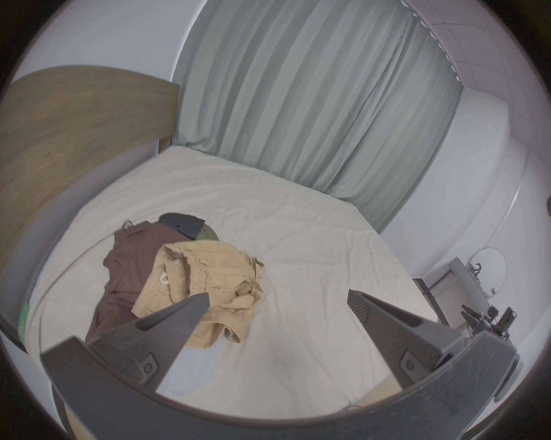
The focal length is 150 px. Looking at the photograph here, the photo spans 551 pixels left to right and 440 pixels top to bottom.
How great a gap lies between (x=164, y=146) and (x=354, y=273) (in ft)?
4.959

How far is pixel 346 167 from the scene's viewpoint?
4.536ft

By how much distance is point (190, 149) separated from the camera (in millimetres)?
1008

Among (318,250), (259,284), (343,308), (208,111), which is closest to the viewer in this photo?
(259,284)

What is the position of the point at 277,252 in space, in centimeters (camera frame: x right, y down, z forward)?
(0.9, 12.2, 56.2)

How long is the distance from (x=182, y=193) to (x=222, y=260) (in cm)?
44.5

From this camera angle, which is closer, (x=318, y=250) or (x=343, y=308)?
(x=343, y=308)

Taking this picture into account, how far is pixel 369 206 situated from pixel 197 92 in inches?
82.07

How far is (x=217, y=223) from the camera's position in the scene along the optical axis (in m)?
0.549

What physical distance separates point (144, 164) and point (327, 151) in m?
1.420

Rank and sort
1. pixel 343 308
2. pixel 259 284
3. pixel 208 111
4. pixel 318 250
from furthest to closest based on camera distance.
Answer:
pixel 208 111
pixel 318 250
pixel 343 308
pixel 259 284

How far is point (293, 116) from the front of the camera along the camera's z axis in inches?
40.18

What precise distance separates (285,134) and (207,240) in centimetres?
107.7

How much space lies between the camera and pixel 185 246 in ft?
1.097

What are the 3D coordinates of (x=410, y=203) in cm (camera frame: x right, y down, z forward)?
(183.8, -23.4, 158.5)

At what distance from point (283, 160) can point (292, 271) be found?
1043 mm

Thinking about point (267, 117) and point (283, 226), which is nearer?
point (283, 226)

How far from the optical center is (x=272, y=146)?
3.873 ft

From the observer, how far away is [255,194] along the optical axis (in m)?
0.860

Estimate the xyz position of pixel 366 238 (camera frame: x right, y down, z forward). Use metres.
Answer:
(0.707, 0.140, 1.038)

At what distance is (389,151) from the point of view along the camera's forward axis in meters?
1.233

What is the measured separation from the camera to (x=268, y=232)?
0.633 meters

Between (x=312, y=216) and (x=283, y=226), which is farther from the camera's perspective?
(x=312, y=216)
